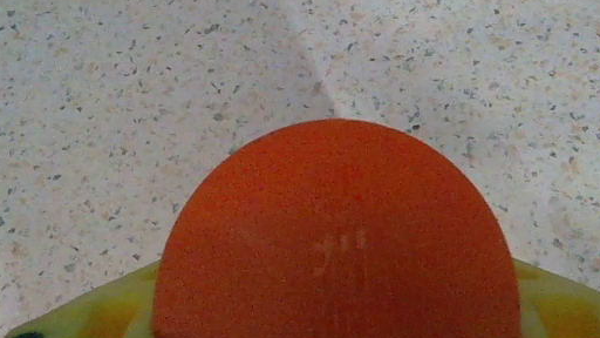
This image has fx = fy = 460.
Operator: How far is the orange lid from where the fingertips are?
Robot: Around 3.3 cm, I'd say.
